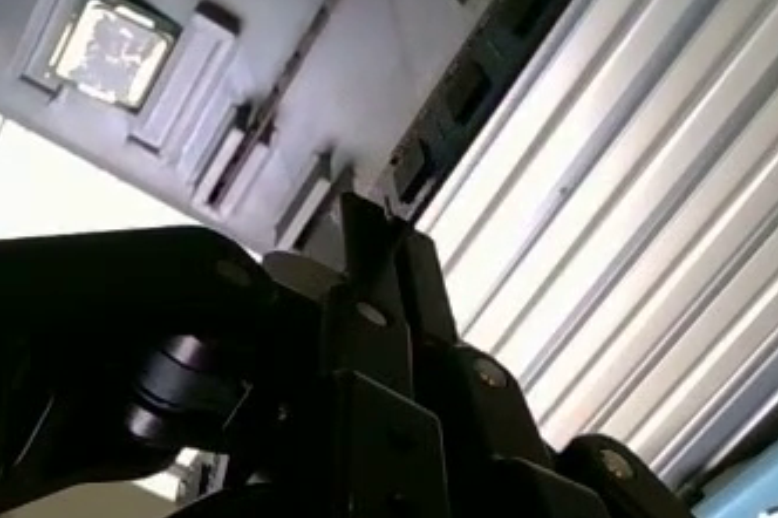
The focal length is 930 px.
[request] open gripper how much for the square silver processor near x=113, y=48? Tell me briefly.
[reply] Edge to edge, the square silver processor near x=113, y=48 spans 34 millimetres.
